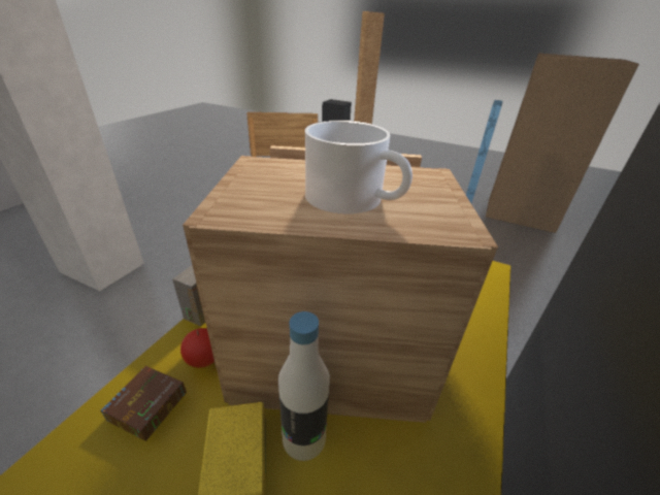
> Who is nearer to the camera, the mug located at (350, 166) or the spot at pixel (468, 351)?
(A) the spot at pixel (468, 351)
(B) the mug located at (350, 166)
B
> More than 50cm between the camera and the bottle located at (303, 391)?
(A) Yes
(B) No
B
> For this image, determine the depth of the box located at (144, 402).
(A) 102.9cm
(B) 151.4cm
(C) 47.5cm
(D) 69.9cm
C
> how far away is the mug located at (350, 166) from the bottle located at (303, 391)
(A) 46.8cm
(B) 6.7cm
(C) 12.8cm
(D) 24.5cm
D
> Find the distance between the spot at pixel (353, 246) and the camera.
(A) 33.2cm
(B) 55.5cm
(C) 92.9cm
A
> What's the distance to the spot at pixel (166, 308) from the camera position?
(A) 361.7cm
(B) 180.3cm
B
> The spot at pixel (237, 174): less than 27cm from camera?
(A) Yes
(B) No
B
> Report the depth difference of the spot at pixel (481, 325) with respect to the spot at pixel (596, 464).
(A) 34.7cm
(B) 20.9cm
B
